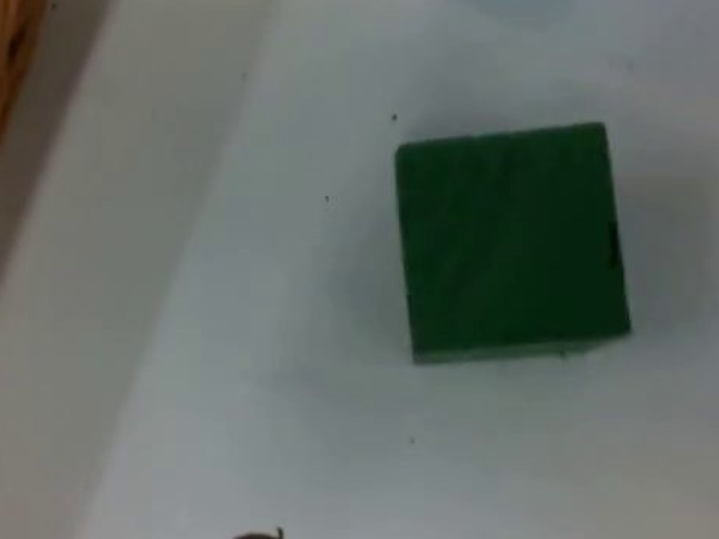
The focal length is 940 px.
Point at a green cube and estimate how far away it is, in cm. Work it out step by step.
Position in the image: (507, 215)
Edges: (402, 257), (617, 233)
Span in pixels = √((617 - 402)² + (257 - 233)²) = 216 px
Physical span ≈ 4.9 cm
Distance = focal length · physical span / span in pixels = 940 · 4.9 / 216 = 21.3 cm
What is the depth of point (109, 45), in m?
0.287
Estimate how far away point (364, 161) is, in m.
0.276
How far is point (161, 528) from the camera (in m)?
0.269
